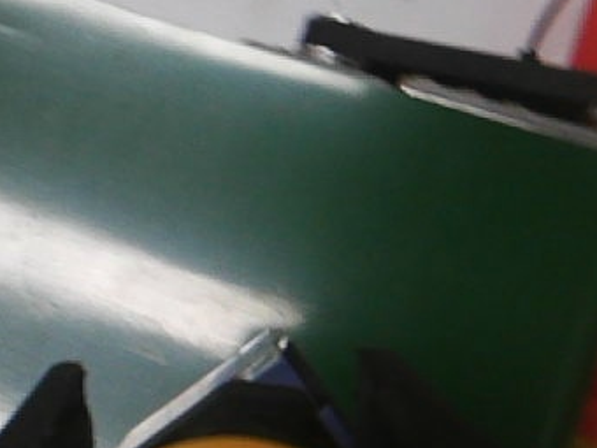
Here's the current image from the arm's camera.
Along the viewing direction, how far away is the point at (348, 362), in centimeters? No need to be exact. 25 cm
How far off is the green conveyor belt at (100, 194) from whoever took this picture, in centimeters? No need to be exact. 25 cm
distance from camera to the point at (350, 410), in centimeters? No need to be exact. 24 cm
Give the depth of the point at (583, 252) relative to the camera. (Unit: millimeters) 251 mm
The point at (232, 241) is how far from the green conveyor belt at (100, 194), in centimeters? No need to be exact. 4 cm
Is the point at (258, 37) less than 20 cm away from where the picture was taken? No
